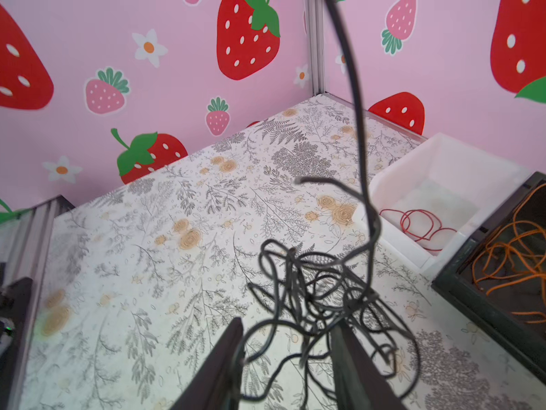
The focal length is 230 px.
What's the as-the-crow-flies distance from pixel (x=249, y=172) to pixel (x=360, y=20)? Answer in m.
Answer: About 0.407m.
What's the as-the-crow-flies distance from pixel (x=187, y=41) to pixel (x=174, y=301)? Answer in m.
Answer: About 0.494m.
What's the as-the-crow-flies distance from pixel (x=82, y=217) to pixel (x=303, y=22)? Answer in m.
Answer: About 0.681m.
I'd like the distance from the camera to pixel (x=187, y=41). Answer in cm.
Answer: Maybe 50.8cm.
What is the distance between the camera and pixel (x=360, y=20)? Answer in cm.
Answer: Around 49.7cm.
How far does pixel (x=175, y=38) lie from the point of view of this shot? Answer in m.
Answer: 0.497m.
